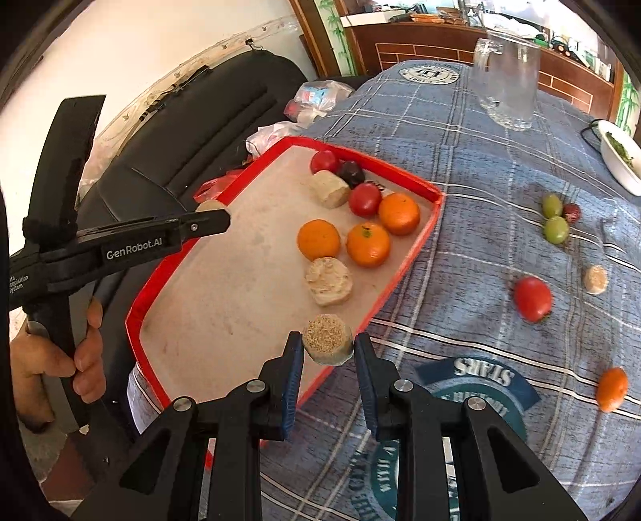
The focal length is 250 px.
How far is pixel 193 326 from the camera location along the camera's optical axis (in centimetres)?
21.5

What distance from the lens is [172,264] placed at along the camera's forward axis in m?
0.24

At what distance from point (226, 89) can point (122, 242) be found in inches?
40.23

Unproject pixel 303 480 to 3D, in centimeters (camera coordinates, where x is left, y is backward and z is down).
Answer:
(1.7, -13.7, 15.3)

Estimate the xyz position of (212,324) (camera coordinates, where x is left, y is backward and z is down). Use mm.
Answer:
(107, -212, 45)

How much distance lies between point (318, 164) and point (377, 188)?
7.1 cm

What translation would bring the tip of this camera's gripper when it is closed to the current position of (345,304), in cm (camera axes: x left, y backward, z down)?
(-1.4, -6.2, -1.4)

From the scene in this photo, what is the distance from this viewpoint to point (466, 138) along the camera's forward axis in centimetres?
24.6

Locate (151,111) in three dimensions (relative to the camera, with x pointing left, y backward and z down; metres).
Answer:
(0.702, -0.631, -0.661)

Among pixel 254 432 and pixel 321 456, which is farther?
pixel 321 456

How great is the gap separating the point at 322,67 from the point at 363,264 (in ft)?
4.71

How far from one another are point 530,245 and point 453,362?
12.9 cm

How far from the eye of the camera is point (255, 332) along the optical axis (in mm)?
199

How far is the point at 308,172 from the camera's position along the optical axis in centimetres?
25.8

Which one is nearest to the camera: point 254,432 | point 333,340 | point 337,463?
point 254,432

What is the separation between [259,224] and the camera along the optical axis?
0.25 metres

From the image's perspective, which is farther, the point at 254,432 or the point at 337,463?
the point at 337,463

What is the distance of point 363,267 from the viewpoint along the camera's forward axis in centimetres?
20.0

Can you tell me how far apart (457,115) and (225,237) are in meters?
0.36

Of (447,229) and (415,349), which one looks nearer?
(415,349)

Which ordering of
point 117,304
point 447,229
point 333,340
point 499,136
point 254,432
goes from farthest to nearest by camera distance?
1. point 117,304
2. point 499,136
3. point 447,229
4. point 333,340
5. point 254,432

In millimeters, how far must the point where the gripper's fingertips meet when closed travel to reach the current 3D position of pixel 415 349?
75

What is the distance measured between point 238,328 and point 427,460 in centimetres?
19.0

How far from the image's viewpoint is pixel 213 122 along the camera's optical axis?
0.73m

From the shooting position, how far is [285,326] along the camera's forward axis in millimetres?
196

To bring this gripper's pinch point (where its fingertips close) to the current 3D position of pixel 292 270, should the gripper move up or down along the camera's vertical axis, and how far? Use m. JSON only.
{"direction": "up", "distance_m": 0.041}

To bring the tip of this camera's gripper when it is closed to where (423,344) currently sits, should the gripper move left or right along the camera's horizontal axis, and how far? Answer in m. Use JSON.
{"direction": "right", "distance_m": 0.069}
